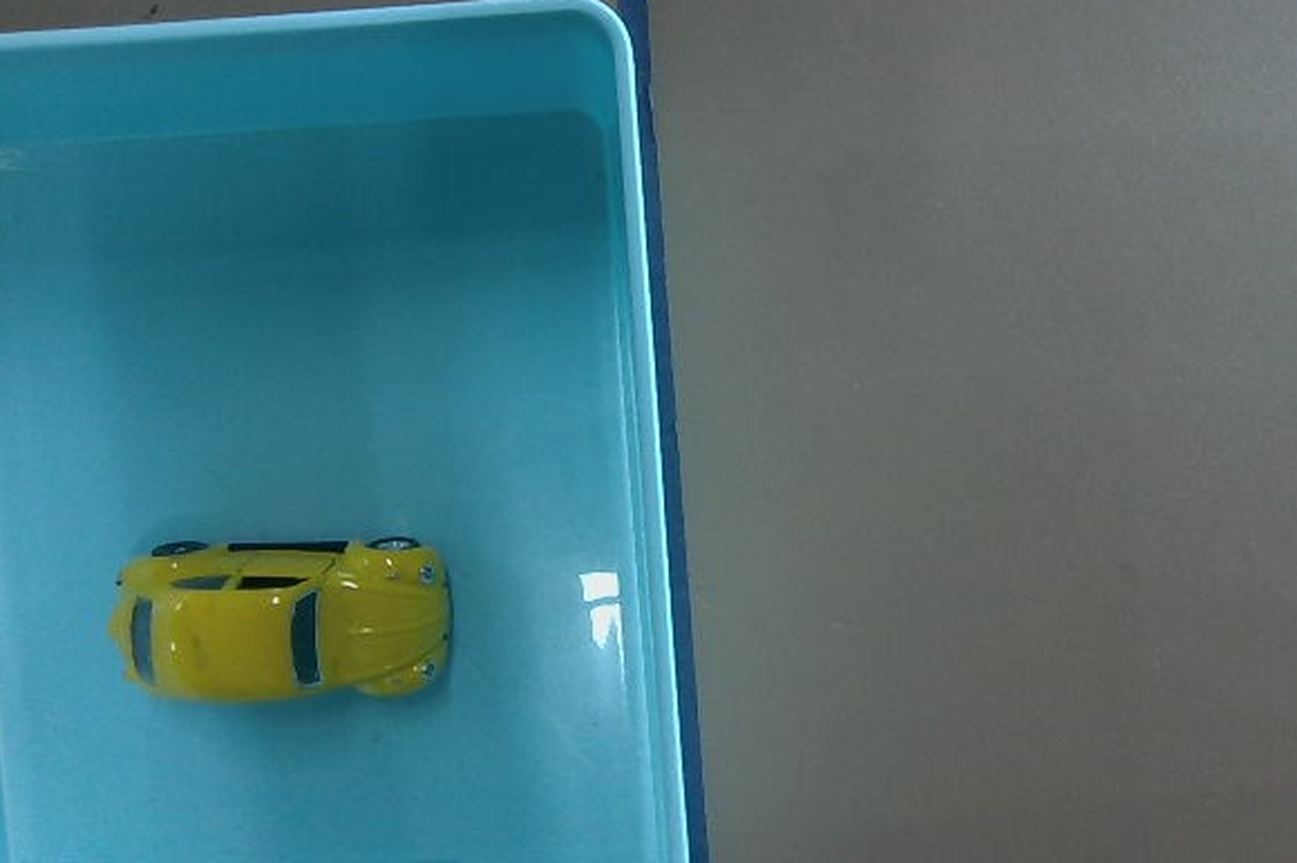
[request] Measure longest side of the yellow beetle toy car. I need it in cm. No need to be exact.
[reply] 10 cm.
[request] From the camera, how far is the yellow beetle toy car, in cm? No need to be exact.
[reply] 31 cm.
[request] Edge to edge, how wide is the yellow beetle toy car, in cm? No need to be exact.
[reply] 5 cm.
